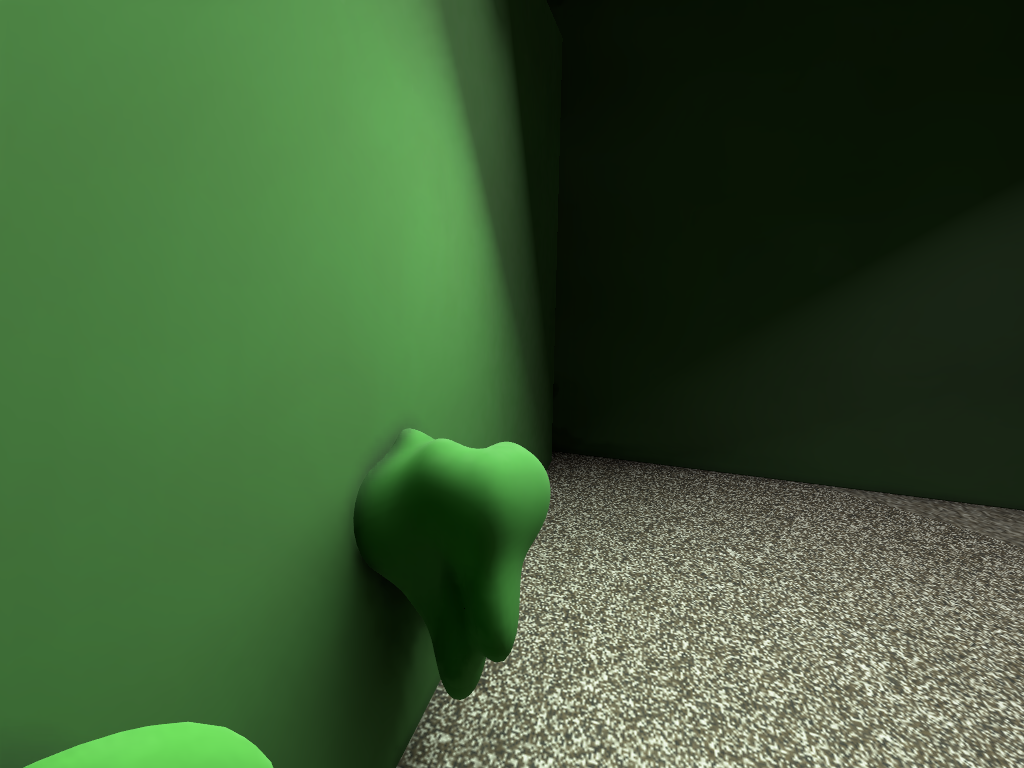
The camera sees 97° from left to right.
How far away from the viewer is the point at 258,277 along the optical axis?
0.49 m

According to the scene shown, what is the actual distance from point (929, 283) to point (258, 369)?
2231mm

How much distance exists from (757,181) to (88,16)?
1989 mm

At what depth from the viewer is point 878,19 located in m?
1.54

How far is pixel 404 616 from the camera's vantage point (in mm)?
880

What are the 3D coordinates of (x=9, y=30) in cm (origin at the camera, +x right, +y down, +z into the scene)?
(-32.7, -23.0, 29.2)

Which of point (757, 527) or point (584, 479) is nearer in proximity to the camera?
point (757, 527)

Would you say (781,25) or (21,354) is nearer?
(21,354)

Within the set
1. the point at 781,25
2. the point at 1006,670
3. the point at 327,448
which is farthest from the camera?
the point at 781,25

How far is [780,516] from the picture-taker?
1.76 m

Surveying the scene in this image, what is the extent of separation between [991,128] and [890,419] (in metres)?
1.07

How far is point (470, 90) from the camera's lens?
3.193ft

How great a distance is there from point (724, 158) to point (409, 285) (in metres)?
1.59

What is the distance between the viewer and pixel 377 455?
2.437 feet

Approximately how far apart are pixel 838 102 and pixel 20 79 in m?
2.17

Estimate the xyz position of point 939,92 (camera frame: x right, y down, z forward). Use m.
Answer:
(1.469, -1.002, 1.542)

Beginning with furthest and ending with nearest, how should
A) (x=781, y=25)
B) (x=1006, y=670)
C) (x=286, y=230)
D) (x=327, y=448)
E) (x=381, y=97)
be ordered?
(x=781, y=25), (x=1006, y=670), (x=381, y=97), (x=327, y=448), (x=286, y=230)

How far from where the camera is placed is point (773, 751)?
3.043ft

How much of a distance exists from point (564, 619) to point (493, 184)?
1.20 meters

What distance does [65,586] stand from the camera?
345mm

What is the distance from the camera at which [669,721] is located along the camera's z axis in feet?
3.24

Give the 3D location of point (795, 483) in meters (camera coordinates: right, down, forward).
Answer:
(1.272, 0.446, 2.013)

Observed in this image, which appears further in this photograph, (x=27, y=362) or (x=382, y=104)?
(x=382, y=104)
